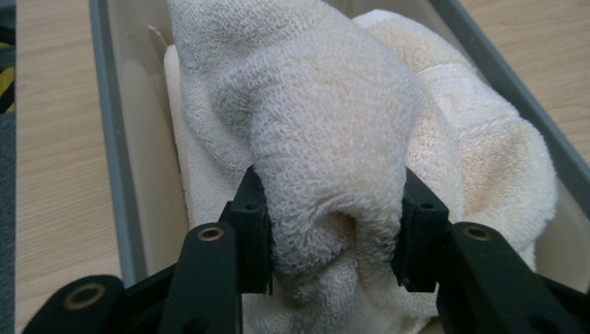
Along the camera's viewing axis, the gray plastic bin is 7.9 inches out.
